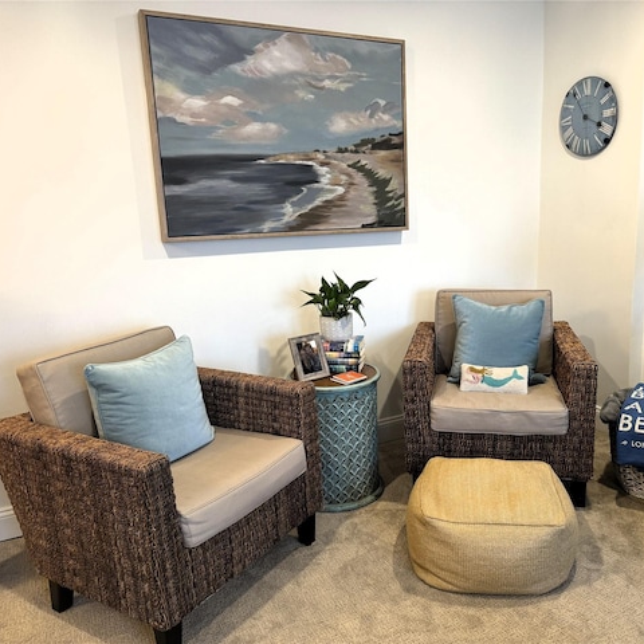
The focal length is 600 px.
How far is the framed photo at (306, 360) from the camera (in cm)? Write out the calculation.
Opposite edges: (303, 335), (314, 380)
True size ≈ 19.9 cm
Size in pixels = √((314 - 303)² + (380 - 335)²) = 46 px
Distance = focal length × true size / size in pixels = 600 × 19.9 / 46 = 259.6 cm
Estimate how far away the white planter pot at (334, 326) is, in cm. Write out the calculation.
Opposite edges: (319, 327), (353, 327)
True size ≈ 14.9 cm
Size in pixels = 353 - 319 = 34 px
Distance = focal length × true size / size in pixels = 600 × 14.9 / 34 = 262.9 cm
